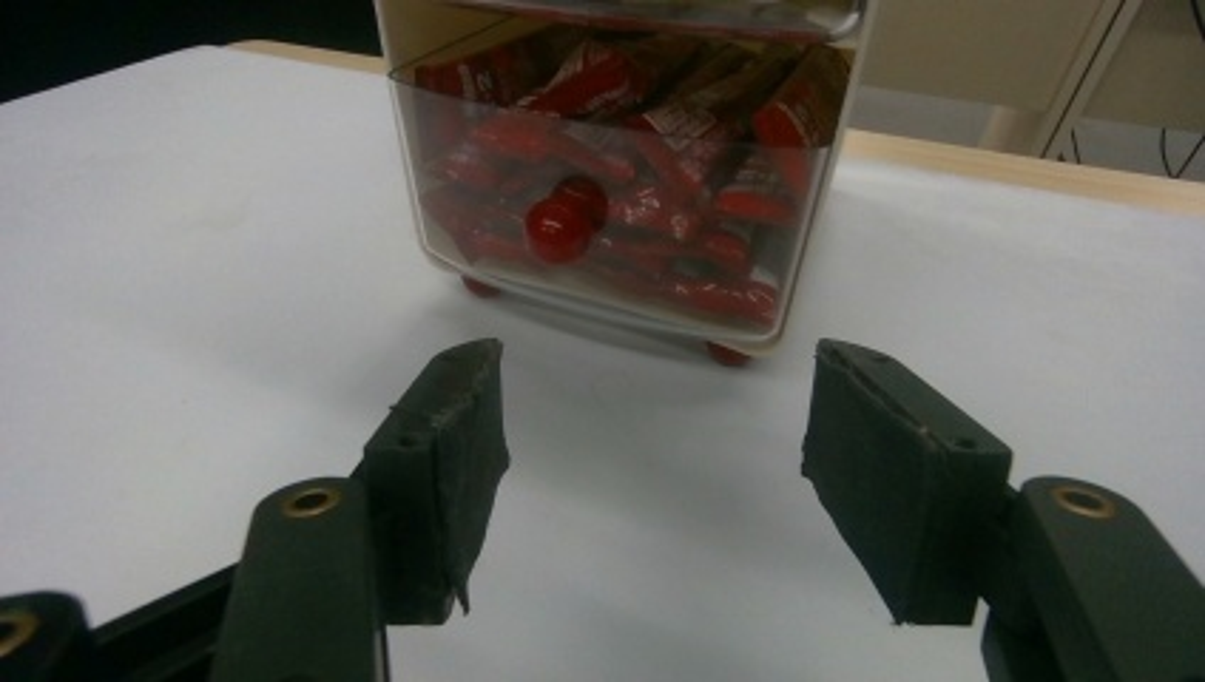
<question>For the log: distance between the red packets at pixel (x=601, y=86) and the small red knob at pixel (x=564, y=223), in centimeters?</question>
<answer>4.4</answer>
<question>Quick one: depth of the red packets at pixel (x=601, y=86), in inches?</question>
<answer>6.7</answer>
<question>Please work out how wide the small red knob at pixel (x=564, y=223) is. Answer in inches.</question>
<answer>0.7</answer>
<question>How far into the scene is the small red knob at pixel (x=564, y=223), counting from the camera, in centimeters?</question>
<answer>15.6</answer>
